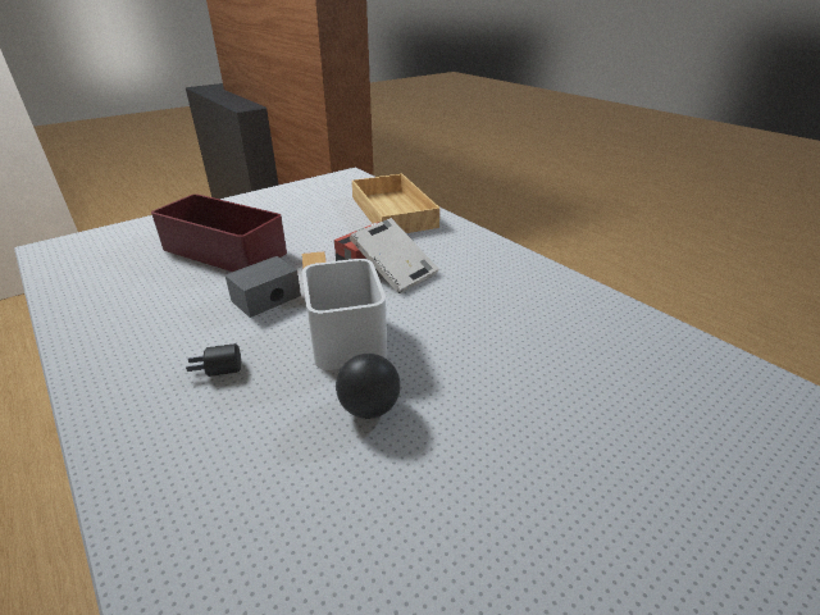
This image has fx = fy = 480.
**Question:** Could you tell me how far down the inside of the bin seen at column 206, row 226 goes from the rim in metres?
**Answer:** 0.054

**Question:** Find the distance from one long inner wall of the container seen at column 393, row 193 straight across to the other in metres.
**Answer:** 0.089

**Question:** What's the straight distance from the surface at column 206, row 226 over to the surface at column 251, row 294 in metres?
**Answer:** 0.263

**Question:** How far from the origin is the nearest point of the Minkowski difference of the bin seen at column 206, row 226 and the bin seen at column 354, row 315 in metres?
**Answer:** 0.137

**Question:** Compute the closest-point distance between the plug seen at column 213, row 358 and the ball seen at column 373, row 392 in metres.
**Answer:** 0.110

